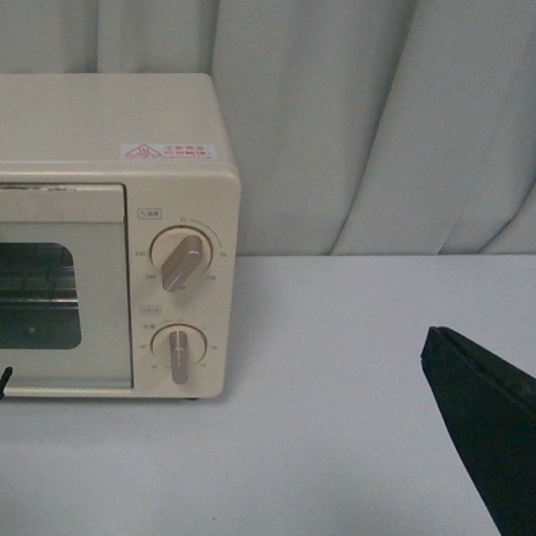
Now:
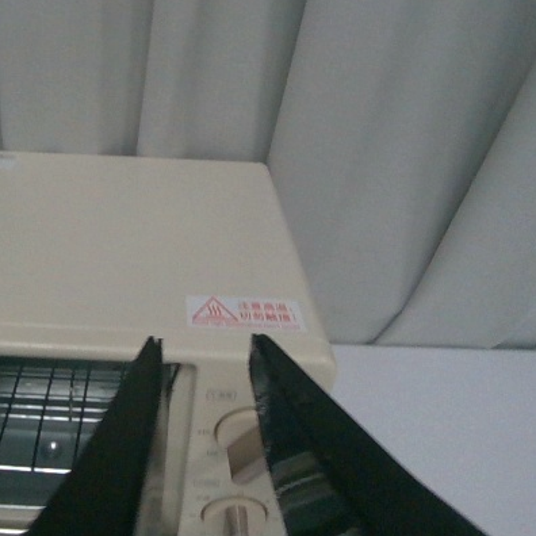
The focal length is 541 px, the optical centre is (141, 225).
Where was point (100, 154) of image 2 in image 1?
[65, 73]
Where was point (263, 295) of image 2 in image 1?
[186, 142]
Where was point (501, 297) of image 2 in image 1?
[434, 195]
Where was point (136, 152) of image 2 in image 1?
[96, 70]
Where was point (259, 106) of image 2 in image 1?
[199, 22]
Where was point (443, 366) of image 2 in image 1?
[391, 268]
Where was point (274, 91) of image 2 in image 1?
[210, 8]
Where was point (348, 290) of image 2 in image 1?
[297, 198]
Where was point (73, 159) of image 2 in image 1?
[41, 76]
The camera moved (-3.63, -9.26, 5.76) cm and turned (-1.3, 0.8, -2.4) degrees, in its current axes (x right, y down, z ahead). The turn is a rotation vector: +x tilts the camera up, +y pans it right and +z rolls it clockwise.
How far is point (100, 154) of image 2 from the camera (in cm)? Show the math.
Same point in image 1: (65, 73)
Lens distortion: small
Without the rotation = (65, 73) rotated by (1.3, -0.8, 2.4) degrees = (63, 56)
Parallax in y = 56 - 154 = -98 px
Pixels from centre = 56 - 225 = -169 px
Depth = (focal length * move down - pixels from centre * move ahead) / parallax = (541 * (-9.26) - (-169) * 5.76) / (-98) = (-5009.66 - (-973.44)) / (-98) = -4036.22 / (-98) = 41.2 cm
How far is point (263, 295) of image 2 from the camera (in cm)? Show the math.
Same point in image 1: (186, 142)
Lens distortion: small
Without the rotation = (186, 142) rotated by (1.3, -0.8, 2.4) degrees = (182, 131)
Parallax in y = 131 - 295 = -164 px
Pixels from centre = 131 - 225 = -94 px
Depth = (focal length * move down - pixels from centre * move ahead) / parallax = (541 * (-9.26) - (-94) * 5.76) / (-164) = (-5009.66 - (-541.44)) / (-164) = -4468.22 / (-164) = 27.2 cm
